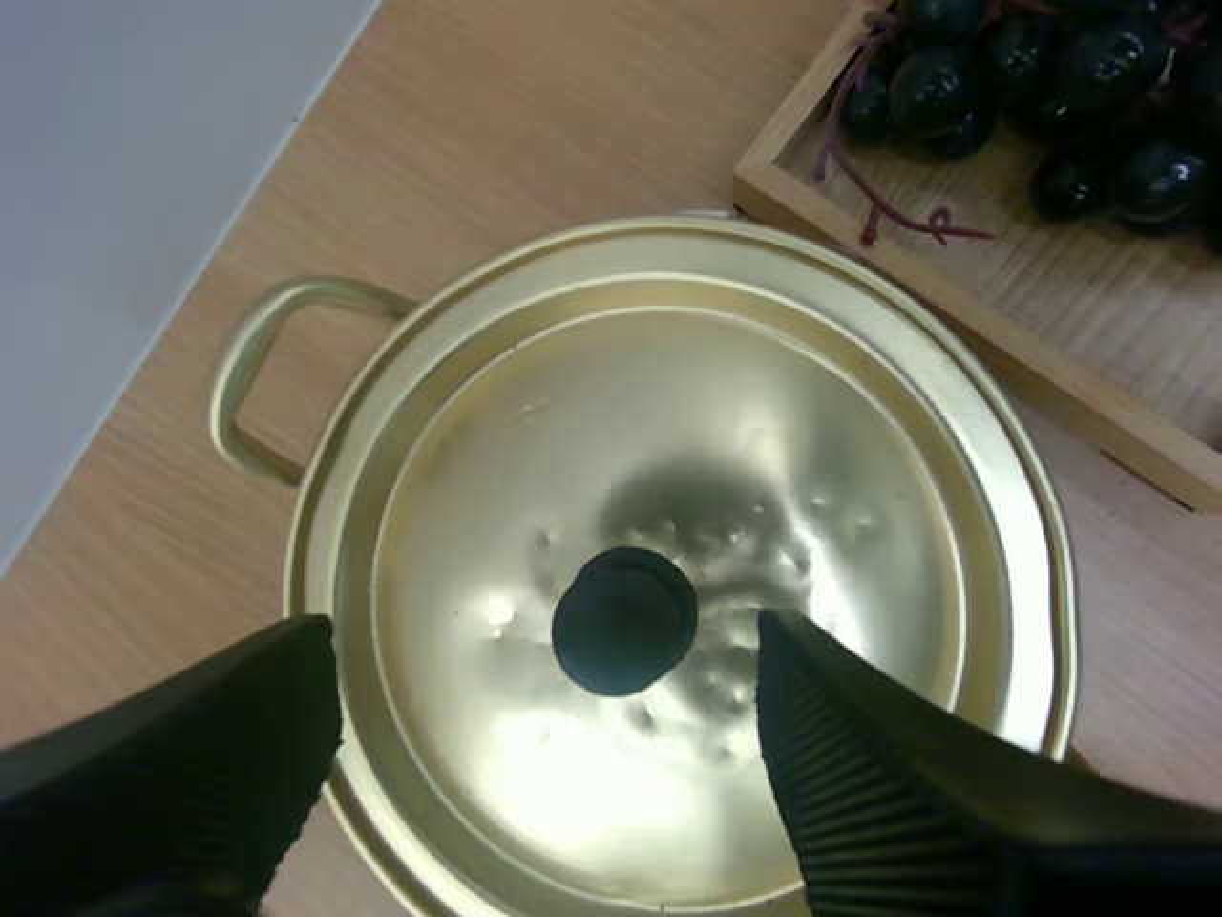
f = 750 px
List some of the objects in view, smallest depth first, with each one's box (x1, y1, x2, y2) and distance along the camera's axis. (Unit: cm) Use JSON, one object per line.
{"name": "gold metal pot", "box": [210, 218, 1077, 917], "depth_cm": 16.0}
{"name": "black grape bunch", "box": [815, 0, 1222, 254], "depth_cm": 16.8}
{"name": "wooden tray", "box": [735, 0, 1222, 512], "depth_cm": 20.4}

